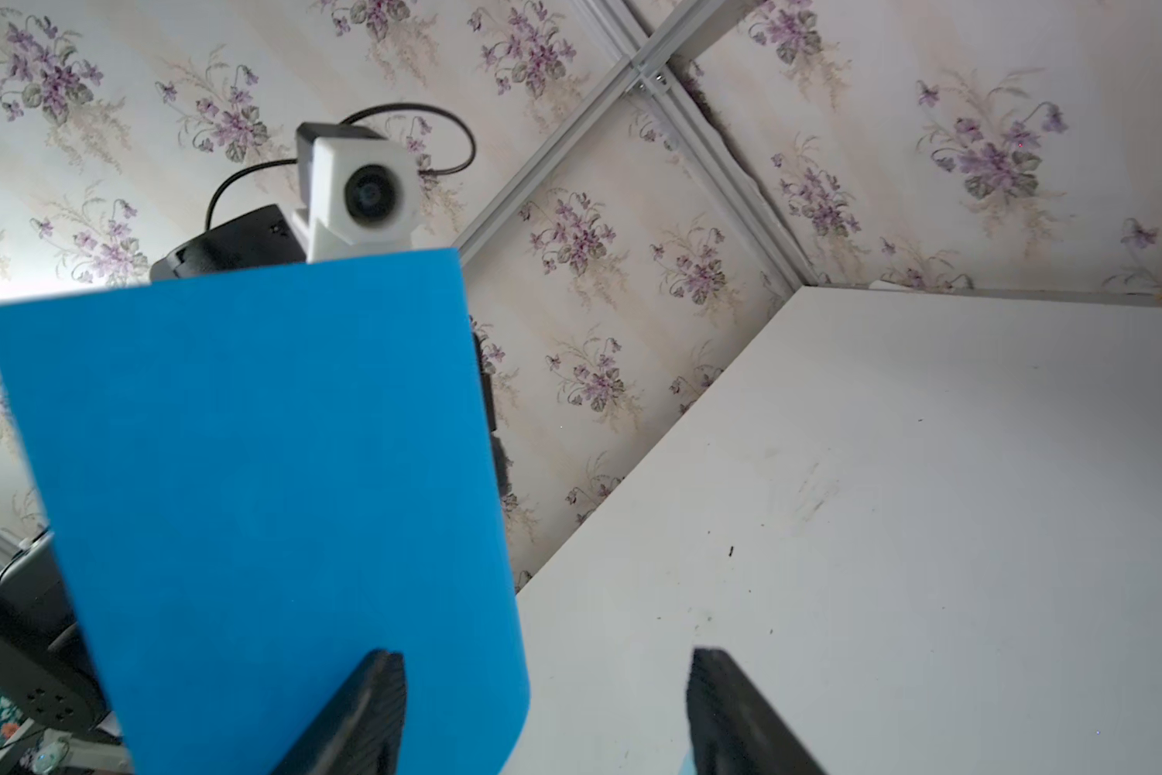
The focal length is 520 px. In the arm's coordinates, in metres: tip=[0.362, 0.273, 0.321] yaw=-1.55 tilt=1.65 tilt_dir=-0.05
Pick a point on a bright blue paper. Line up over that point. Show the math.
Bright blue paper: pixel (255, 435)
Where the gripper would land: (539, 676)
Offset right in the picture ≈ -0.005 m
Offset up in the picture ≈ 0.005 m
Picture right, in the arm's axes = (cos(yaw), sin(yaw)) = (cos(-1.55), sin(-1.55)) = (0.021, -1.000)
Picture up, in the arm's axes = (-sin(yaw), cos(yaw)) = (1.000, 0.021)
Move = offset right × picture right + offset up × picture up = -0.005 × (0.021, -1.000) + 0.005 × (1.000, 0.021) = (0.005, 0.005) m
Goal = tip + move = (0.362, 0.273) + (0.005, 0.005) = (0.367, 0.278) m
Distance to move = √(0.005² + 0.005²) = 0.007 m
Lined up before the move (within 0.02 m)? 0.007 < 0.02, so yes
